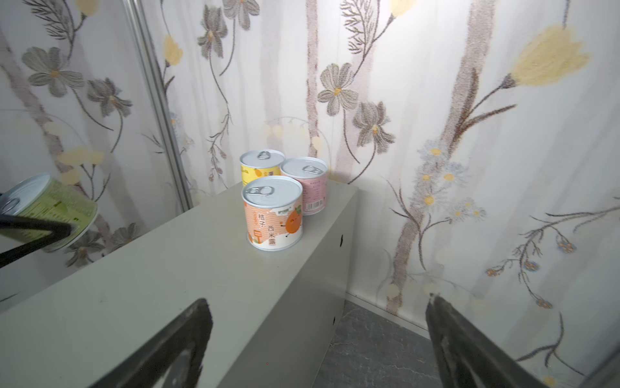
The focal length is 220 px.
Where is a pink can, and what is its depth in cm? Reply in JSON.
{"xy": [306, 168], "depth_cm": 34.0}
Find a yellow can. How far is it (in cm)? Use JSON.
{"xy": [261, 162], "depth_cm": 35.4}
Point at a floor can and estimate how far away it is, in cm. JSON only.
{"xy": [272, 194], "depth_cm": 27.0}
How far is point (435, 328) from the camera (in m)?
0.084
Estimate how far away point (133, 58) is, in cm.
64.0
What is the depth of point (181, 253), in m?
0.265
